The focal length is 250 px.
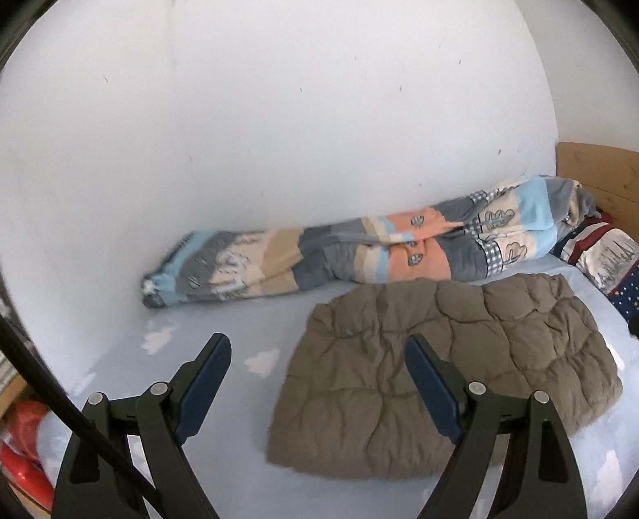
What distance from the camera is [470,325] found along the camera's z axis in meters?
0.288

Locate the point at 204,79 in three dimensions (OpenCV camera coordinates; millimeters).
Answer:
(-595, -943, 952)

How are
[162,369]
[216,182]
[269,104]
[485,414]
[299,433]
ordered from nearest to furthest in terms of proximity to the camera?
[485,414], [299,433], [162,369], [269,104], [216,182]

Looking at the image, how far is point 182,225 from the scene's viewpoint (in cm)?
108.1

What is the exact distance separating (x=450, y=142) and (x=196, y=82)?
129.6cm

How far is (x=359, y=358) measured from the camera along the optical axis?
0.303 m

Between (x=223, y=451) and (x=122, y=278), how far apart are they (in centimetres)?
74.3

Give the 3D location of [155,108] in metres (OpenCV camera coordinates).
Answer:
(-0.780, -0.732, 0.845)

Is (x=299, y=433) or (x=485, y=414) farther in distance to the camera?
(x=299, y=433)

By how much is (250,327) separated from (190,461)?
38.8cm

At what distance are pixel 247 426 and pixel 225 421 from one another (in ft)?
0.145

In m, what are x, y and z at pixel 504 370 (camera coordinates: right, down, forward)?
(0.222, 0.130, 0.218)

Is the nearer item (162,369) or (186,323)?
(162,369)

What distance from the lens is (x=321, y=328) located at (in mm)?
388

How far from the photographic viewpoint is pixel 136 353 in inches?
21.66

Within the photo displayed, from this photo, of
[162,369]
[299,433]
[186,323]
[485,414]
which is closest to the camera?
[485,414]

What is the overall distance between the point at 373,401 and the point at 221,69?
141.8 centimetres

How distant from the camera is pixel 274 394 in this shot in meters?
0.395

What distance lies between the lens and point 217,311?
72.3cm

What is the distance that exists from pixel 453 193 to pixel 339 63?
77.9 cm

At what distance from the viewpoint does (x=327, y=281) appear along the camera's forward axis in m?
0.750

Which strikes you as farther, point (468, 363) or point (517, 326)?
point (517, 326)

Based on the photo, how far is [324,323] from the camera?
0.393m
